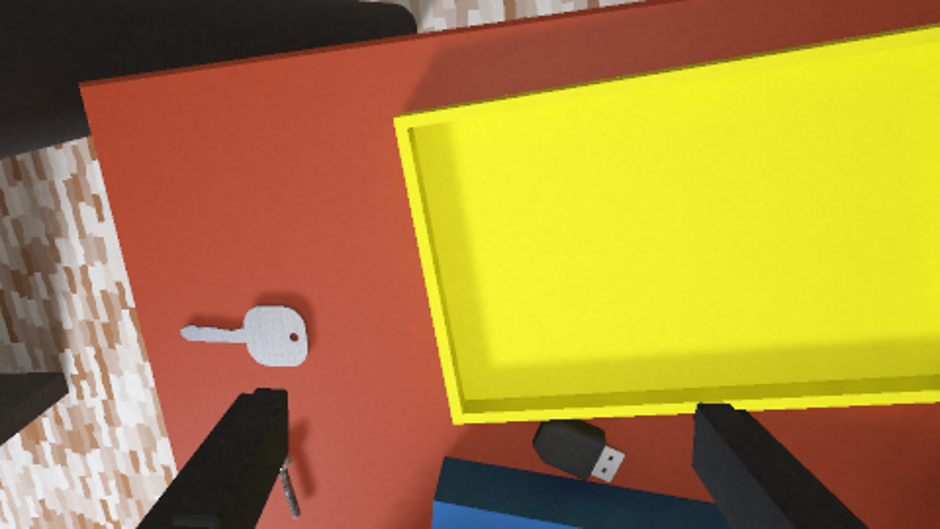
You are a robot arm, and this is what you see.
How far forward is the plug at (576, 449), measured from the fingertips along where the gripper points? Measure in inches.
About 4.1in.
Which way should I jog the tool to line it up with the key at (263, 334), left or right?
Left.
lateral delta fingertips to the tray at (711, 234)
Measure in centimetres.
Right: 8.3cm.
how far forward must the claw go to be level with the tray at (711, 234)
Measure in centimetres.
About 9.5cm.
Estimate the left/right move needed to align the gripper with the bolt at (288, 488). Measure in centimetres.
Left: 7.7cm.
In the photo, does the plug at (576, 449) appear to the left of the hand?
No.
